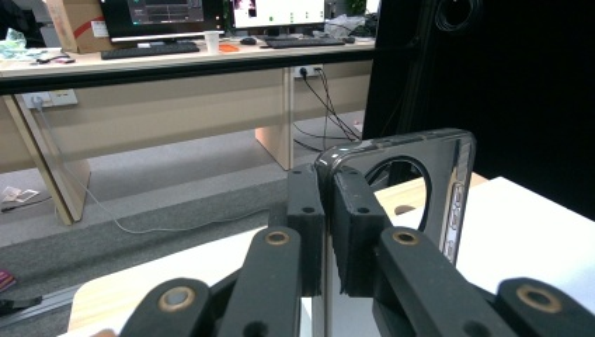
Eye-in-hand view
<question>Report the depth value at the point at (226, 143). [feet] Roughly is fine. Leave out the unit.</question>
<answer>8</answer>
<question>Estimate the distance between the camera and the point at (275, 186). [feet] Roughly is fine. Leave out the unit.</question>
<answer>6</answer>
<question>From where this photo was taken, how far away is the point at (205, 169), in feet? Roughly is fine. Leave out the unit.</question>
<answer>7</answer>
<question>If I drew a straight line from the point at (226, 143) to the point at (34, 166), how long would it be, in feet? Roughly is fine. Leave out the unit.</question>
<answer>4</answer>
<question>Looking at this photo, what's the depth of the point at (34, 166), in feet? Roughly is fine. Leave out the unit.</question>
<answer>4</answer>
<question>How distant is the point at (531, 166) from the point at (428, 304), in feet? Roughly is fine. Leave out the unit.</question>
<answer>4</answer>
